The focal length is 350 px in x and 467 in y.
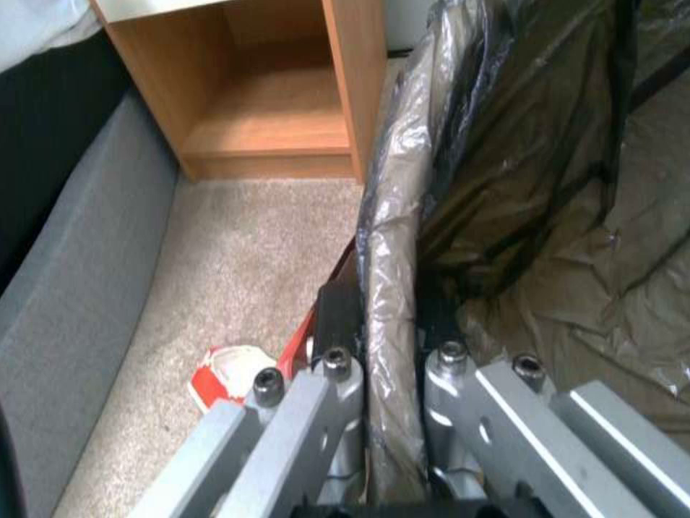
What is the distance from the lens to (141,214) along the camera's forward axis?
69.6 cm

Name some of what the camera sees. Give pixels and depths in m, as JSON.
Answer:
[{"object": "red-white wrapper", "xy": [227, 370], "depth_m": 0.569}]

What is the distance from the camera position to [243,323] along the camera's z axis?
2.113ft

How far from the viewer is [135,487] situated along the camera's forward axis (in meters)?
0.544

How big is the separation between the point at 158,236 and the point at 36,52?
29.9 cm

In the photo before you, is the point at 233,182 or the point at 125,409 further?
the point at 233,182

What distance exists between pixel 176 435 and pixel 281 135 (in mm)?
471

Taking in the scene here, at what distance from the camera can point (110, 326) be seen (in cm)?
61.8

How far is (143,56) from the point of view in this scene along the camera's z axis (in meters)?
0.694

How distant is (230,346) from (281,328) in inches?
3.66

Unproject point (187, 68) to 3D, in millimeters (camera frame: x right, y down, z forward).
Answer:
(-357, -324, 811)

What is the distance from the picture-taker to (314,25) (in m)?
0.917

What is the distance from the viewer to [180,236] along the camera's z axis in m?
0.774

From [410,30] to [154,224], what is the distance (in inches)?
26.36

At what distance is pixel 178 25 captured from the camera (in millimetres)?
781

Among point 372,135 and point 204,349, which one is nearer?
point 204,349

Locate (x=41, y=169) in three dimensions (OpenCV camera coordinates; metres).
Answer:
(-0.454, -0.100, 0.532)

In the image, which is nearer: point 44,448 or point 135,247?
point 44,448
